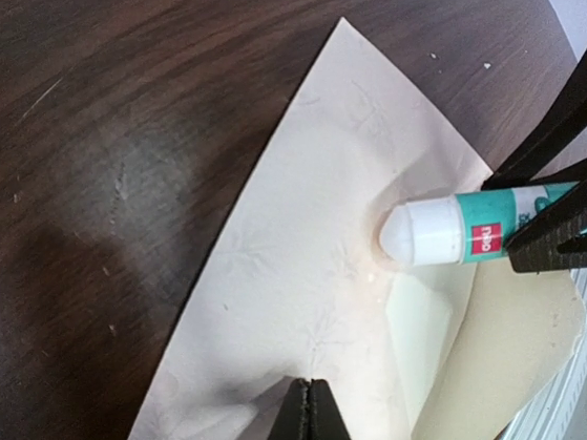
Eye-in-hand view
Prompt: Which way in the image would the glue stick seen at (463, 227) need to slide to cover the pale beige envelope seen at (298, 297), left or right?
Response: left

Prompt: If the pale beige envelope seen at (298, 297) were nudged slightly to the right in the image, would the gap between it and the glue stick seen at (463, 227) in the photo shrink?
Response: yes

